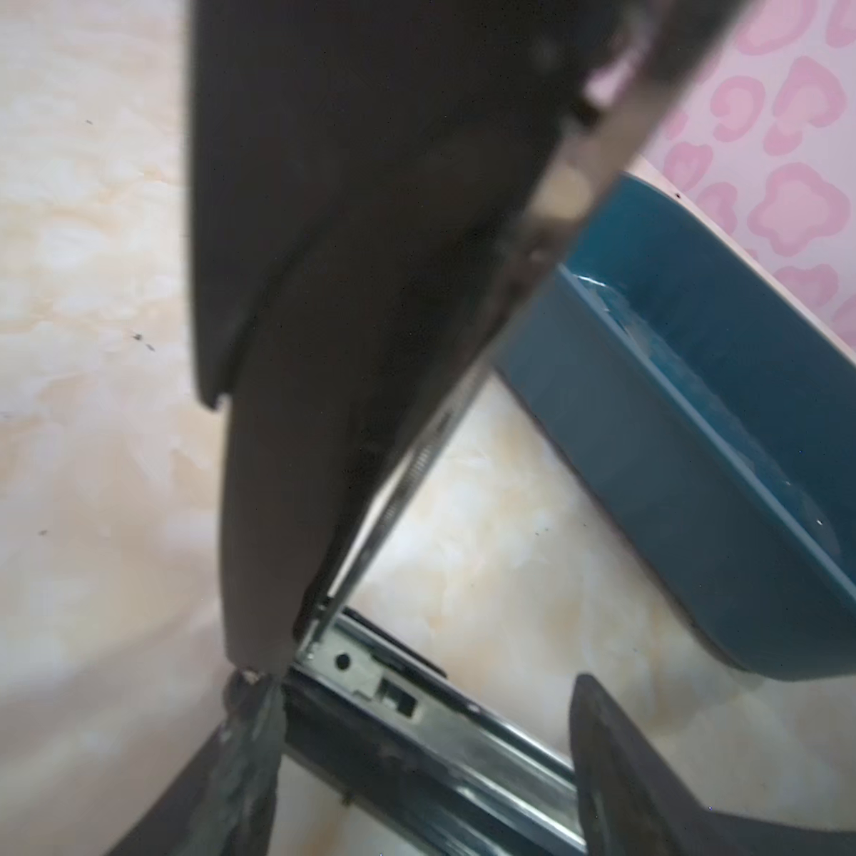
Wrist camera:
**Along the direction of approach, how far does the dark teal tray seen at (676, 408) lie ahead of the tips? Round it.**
3 inches

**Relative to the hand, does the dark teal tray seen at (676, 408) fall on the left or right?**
right

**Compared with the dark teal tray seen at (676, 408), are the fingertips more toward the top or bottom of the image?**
bottom

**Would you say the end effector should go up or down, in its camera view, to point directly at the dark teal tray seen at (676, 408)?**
up

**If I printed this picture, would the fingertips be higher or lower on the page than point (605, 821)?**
higher

